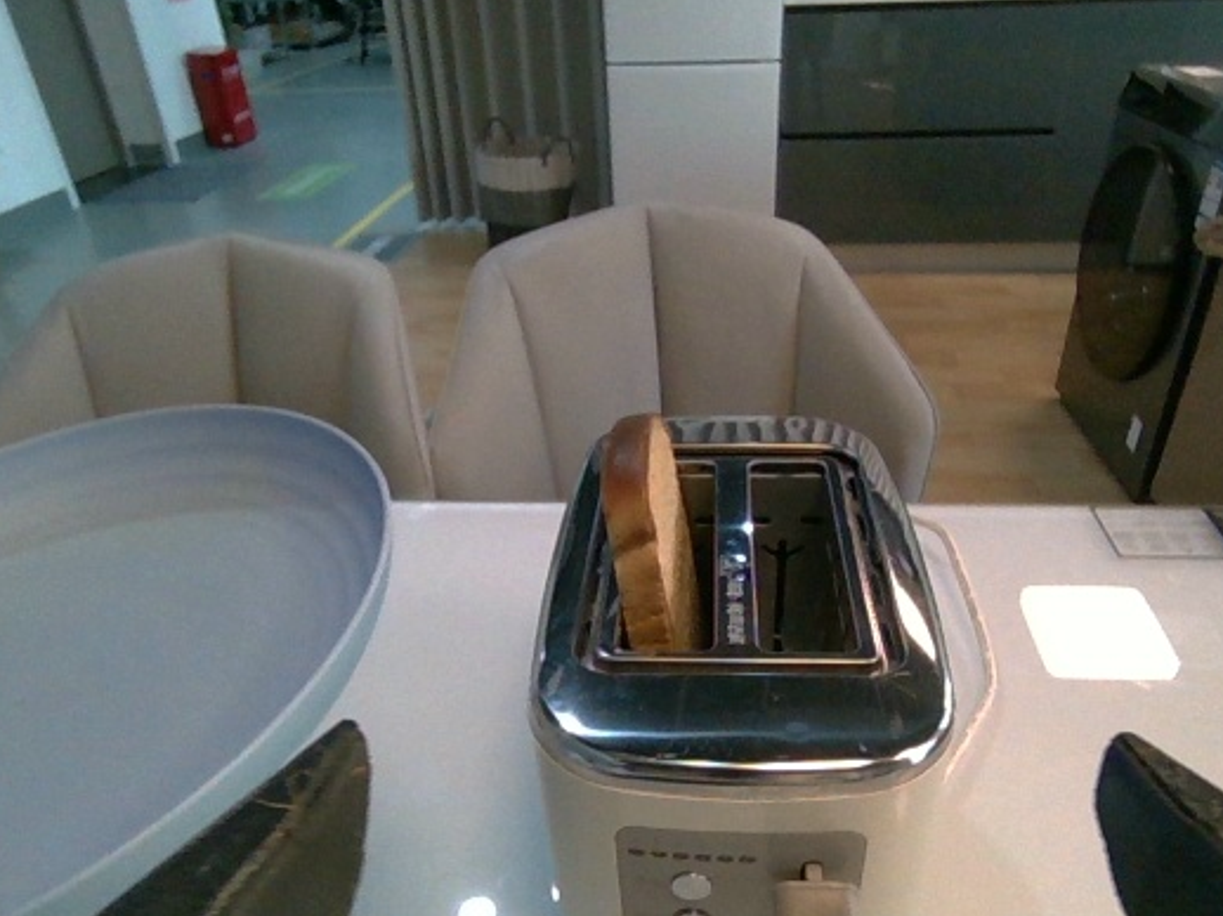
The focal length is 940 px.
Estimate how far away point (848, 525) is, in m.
0.417
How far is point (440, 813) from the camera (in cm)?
52.6
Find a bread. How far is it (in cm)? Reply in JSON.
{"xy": [641, 504], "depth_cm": 35.8}
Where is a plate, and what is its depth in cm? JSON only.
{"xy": [142, 593], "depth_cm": 28.5}
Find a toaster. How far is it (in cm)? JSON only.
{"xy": [740, 782], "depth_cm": 30.3}
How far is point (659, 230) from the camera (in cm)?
95.5
